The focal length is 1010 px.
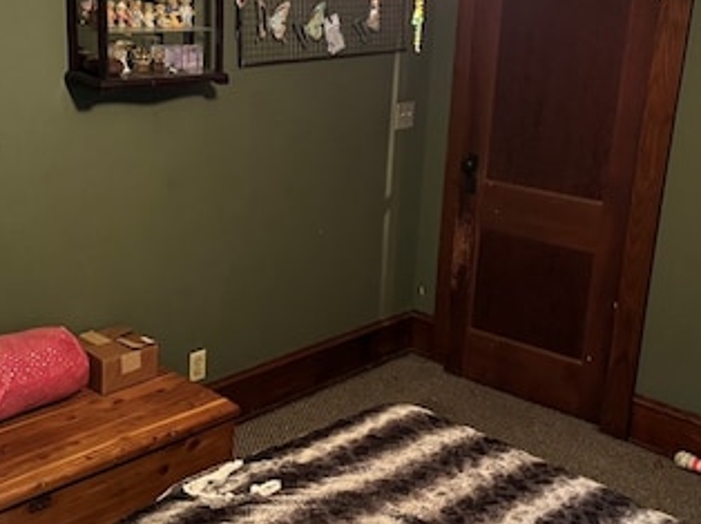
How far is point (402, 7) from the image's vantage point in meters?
4.15

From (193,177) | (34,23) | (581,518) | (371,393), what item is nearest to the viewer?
(581,518)

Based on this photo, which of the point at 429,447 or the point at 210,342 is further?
the point at 210,342

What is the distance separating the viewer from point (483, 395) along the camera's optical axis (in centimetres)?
430

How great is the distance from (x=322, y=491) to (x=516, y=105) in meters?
2.14

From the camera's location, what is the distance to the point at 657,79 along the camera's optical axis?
11.9 ft

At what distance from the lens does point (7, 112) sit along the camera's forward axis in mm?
2937

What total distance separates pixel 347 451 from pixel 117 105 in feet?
4.49

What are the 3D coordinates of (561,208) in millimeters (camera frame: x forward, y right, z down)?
(3979, 834, -212)

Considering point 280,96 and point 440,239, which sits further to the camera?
point 440,239

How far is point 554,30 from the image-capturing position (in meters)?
3.86

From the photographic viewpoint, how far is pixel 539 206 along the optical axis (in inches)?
159

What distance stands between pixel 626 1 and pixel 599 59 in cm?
23

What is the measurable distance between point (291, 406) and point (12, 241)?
146 centimetres

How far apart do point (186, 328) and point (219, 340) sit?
182mm

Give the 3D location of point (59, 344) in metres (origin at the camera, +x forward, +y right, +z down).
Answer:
(3.00, -0.85, 0.24)

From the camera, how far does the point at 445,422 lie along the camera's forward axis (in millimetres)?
2817

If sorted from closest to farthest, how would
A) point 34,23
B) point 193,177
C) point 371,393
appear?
point 34,23 → point 193,177 → point 371,393

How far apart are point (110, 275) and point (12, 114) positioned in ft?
2.12

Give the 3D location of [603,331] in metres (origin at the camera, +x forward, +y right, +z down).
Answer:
(3.98, 1.00, 0.27)

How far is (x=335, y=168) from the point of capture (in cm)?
407

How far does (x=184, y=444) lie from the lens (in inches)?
117

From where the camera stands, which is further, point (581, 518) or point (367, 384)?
point (367, 384)
